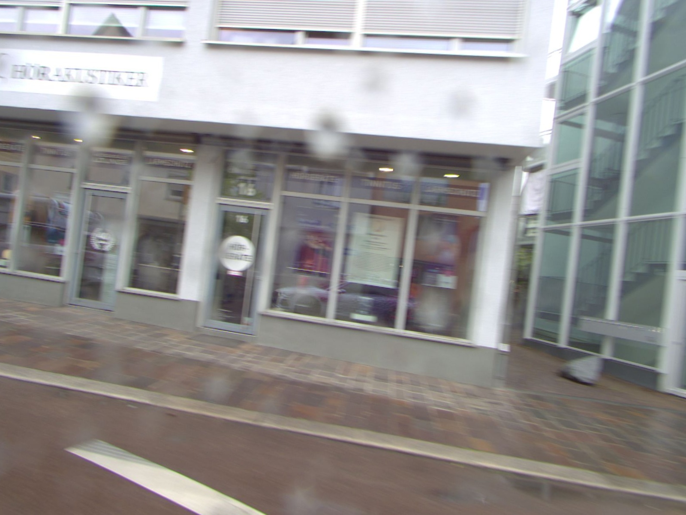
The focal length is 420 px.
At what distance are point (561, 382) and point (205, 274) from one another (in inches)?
264

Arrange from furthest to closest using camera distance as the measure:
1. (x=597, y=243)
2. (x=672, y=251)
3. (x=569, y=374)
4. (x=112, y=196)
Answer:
1. (x=597, y=243)
2. (x=672, y=251)
3. (x=569, y=374)
4. (x=112, y=196)

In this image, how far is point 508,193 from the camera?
684cm

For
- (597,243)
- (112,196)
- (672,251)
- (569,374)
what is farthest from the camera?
(597,243)

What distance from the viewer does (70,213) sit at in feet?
24.9

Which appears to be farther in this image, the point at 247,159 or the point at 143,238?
the point at 143,238

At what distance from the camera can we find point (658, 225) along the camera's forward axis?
10347 mm

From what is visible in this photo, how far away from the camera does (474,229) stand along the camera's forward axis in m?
7.46

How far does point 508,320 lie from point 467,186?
7.06 ft

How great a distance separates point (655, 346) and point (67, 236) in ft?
41.4

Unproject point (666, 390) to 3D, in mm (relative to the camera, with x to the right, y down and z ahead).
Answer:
(6101, 2436, 8336)

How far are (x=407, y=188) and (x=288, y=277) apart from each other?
4913 mm

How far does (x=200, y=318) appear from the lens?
24.1 feet

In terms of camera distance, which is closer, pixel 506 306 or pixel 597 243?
pixel 506 306

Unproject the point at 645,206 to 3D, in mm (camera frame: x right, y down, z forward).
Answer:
(8340, -1355, 12261)

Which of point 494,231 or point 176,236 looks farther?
point 176,236

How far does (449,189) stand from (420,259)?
4.21 metres

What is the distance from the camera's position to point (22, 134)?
8.47 m

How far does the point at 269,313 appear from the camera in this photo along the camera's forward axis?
284 inches

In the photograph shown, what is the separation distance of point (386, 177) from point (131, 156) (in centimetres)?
542

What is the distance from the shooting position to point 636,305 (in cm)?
1208

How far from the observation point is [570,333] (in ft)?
35.3

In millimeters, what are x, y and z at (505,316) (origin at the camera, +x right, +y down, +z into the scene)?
(2561, 901, 6829)
